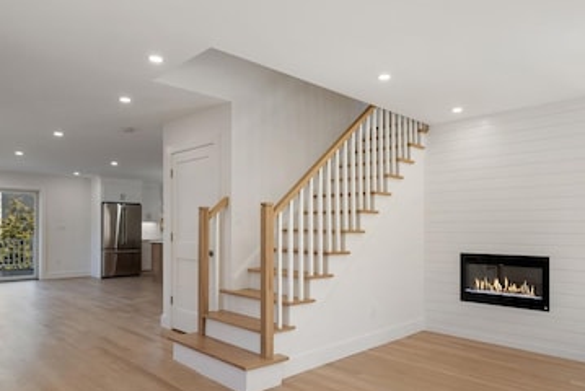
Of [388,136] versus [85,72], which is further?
[388,136]

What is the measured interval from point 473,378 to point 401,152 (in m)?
2.76

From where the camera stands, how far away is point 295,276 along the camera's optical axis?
12.7 ft

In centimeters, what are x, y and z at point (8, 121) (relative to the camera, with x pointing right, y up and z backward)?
(-360, 91, -567)

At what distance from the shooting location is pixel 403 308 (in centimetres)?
481

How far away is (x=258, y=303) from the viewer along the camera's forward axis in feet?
12.7

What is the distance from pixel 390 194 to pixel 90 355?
3.64 metres

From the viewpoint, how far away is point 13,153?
26.1ft

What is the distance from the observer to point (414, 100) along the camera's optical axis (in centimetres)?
431

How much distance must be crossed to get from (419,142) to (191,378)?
3.84 meters

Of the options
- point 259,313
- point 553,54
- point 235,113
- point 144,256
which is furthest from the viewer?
point 144,256

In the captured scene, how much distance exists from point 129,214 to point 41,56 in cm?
807

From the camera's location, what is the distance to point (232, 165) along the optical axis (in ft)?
14.7

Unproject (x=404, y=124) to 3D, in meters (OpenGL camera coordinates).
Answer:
(1.45, 0.87, -5.11)

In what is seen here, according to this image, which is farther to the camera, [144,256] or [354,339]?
[144,256]

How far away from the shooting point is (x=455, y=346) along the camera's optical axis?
4.33 meters

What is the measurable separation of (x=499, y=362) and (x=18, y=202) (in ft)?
36.2

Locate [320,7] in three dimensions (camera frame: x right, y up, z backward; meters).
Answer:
(0.19, 1.13, -2.58)

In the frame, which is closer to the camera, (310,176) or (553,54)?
(553,54)

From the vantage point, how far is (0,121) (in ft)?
18.6

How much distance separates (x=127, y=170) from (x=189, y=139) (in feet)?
17.8

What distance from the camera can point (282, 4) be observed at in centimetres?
256

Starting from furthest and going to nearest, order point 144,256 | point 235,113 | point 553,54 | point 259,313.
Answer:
1. point 144,256
2. point 235,113
3. point 259,313
4. point 553,54
